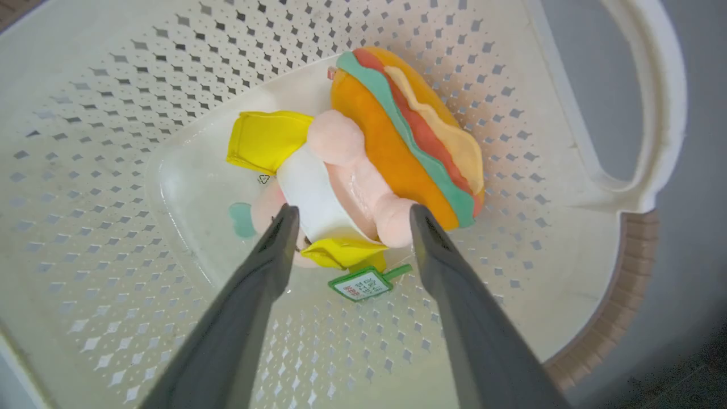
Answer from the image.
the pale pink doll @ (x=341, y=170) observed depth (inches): 7
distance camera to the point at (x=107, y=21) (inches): 5
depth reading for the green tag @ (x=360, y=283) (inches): 8
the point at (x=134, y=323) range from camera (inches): 7
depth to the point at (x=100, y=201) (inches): 8
